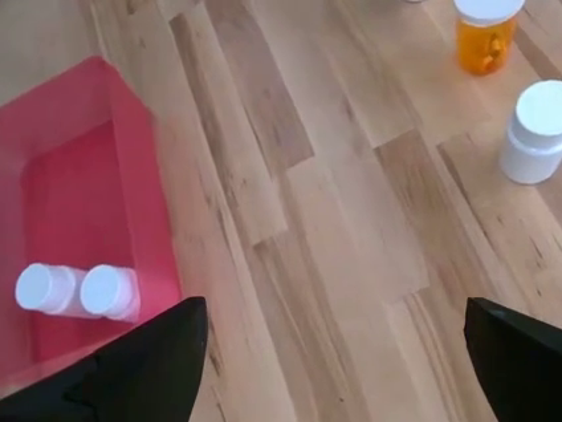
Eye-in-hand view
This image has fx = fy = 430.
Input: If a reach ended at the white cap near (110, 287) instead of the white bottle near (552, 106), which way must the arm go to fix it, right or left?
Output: Right
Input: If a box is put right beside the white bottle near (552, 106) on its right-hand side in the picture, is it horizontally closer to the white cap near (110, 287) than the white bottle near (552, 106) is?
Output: No
